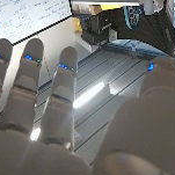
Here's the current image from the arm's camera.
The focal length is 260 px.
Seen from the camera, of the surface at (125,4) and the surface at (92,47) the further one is the surface at (92,47).
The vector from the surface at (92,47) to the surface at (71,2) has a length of 2.0 ft.
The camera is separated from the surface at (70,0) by 8.6 ft.
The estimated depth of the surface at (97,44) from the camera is 9.8 ft.
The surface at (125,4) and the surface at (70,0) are 2.2 ft apart.
